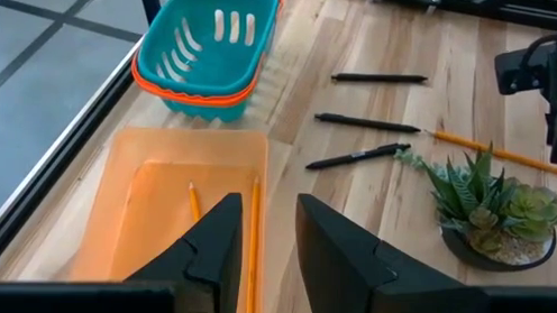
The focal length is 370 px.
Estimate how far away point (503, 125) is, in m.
0.502
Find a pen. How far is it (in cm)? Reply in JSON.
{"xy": [385, 150], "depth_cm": 48.2}
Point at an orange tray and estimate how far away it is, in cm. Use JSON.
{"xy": [161, 157], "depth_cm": 48.6}
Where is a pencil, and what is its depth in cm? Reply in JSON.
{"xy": [255, 189], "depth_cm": 45.9}
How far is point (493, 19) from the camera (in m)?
0.626
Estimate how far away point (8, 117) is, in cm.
170.7
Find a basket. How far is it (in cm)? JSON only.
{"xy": [198, 61], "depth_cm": 60.3}
